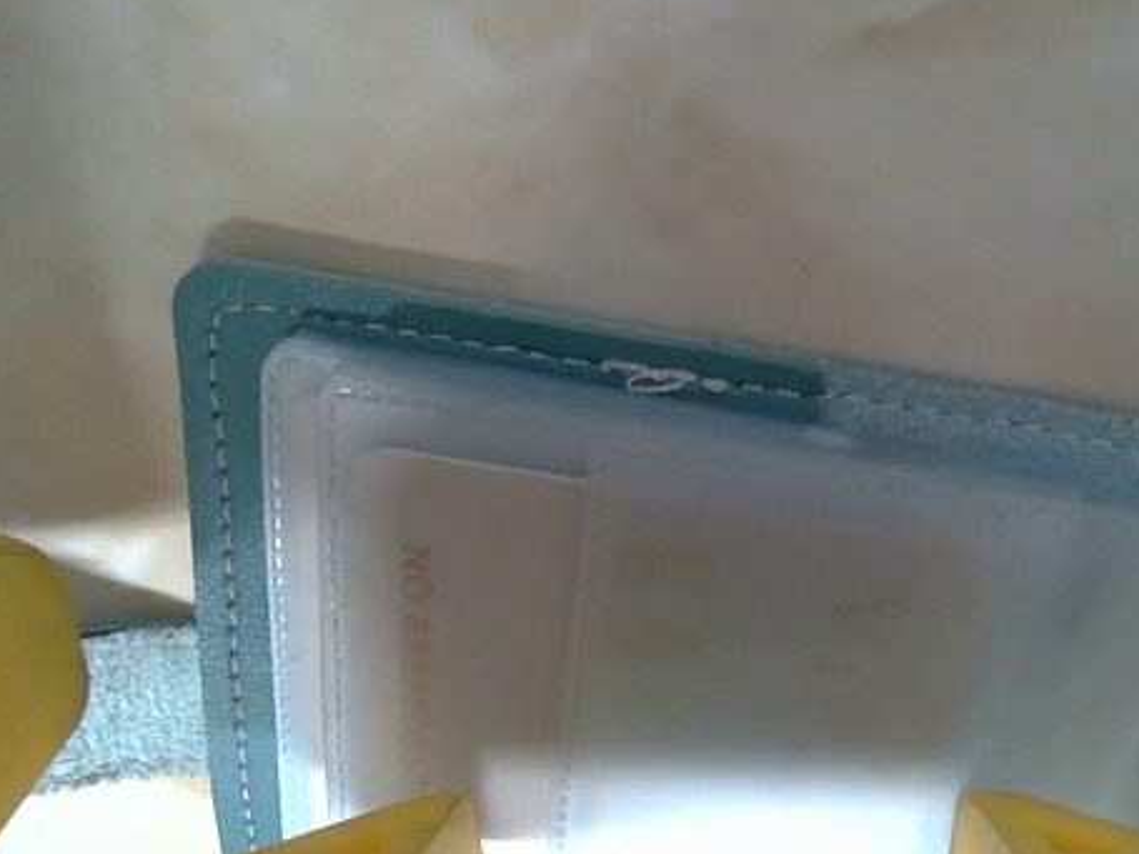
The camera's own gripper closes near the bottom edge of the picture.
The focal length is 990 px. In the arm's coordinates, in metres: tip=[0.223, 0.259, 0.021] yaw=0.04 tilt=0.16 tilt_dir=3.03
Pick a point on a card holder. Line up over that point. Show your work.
Card holder: at (837, 637)
Where the gripper would land: (728, 787)
Error right in the image ≈ 0.010 m
Error up in the image ≈ 0.019 m
Image right, in the arm's axes = (cos(yaw), sin(yaw)) = (cos(0.04), sin(0.04)) = (0.999, 0.040)
Image up, in the arm's axes = (-sin(yaw), cos(yaw)) = (-0.040, 0.999)
Move = error right × image right + error up × image up = 0.010 × (0.999, 0.040) + 0.019 × (-0.040, 0.999) = (0.009, 0.019) m
Goal = tip + move = (0.223, 0.259) + (0.009, 0.019) = (0.232, 0.278) m
Distance to move = √(0.009² + 0.019²) = 0.021 m
Lined up before the move (within 0.02 m)? 0.021 ≥ 0.02, so no
